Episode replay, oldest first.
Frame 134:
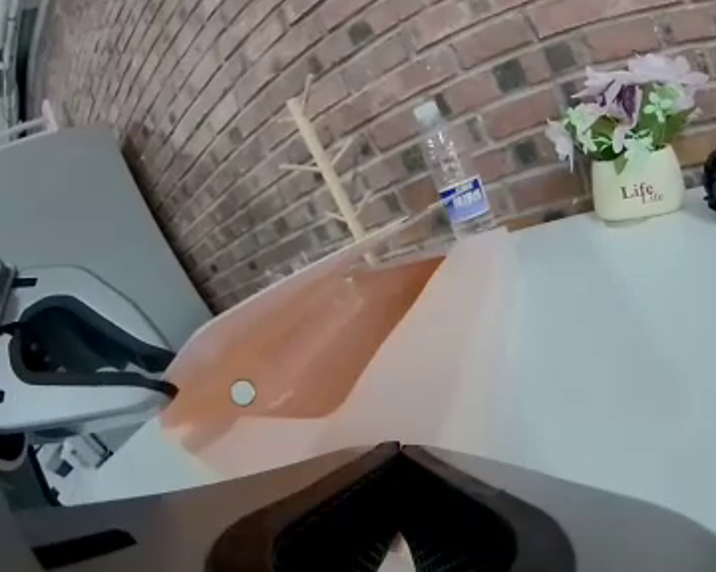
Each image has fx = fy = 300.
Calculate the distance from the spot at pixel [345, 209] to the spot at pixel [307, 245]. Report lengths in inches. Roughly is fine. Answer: 9 inches
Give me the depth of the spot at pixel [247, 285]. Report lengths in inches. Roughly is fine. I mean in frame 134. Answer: 35 inches
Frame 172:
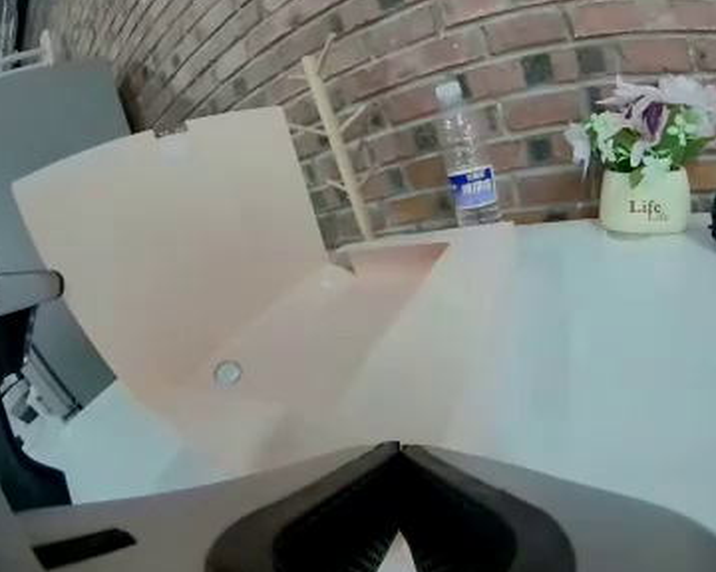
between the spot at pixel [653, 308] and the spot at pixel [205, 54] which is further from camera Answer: the spot at pixel [205, 54]
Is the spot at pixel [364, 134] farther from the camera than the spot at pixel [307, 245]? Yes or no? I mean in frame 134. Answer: no
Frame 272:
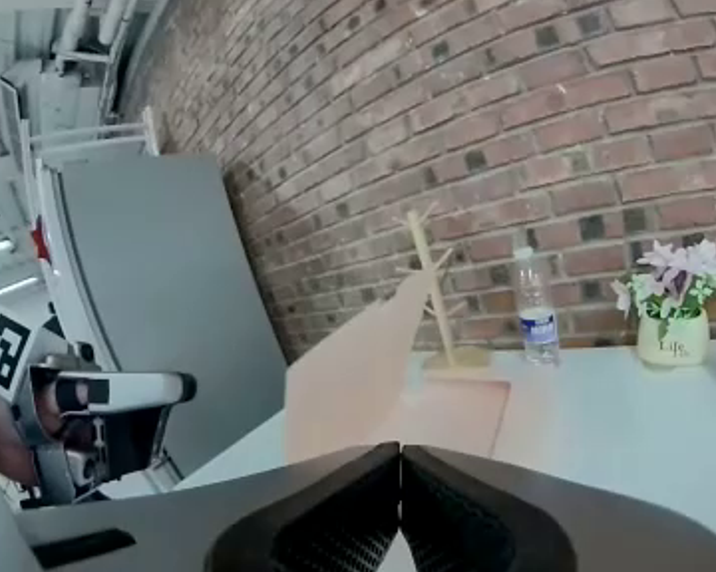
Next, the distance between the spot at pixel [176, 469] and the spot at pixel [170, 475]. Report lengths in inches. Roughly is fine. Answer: 1 inch
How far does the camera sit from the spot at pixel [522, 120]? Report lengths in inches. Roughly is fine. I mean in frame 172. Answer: 15 inches
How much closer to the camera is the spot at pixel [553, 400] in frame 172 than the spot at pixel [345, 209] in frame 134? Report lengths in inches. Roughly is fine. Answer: 13 inches
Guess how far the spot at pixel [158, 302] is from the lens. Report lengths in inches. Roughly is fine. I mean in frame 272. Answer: 30 inches
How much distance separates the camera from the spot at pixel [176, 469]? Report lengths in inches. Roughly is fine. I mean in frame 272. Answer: 27 inches
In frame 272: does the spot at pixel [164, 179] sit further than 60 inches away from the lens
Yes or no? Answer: no
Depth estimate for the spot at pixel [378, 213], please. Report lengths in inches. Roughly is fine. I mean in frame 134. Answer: 22 inches
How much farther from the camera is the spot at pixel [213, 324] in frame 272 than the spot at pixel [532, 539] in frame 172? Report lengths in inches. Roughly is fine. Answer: 33 inches
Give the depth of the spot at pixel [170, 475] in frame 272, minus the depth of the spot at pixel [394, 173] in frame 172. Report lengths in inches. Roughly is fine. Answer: 6 inches
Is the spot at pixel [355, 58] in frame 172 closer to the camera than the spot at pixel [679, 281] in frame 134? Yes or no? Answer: no
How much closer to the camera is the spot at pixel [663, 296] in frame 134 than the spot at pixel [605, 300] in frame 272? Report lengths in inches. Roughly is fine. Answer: 11 inches
